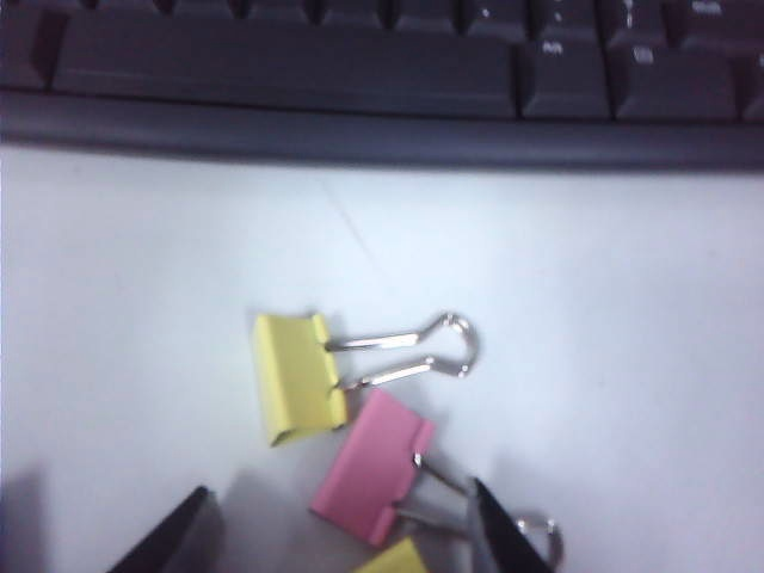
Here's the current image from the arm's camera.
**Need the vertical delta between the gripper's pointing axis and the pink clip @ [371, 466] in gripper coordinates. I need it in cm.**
up by 1.1 centimeters

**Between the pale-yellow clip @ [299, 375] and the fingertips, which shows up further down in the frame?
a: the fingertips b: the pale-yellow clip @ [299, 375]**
a

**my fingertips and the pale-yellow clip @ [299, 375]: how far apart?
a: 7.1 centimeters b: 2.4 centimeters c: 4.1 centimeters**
b

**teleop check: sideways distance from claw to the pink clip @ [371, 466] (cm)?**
right by 0.6 centimeters

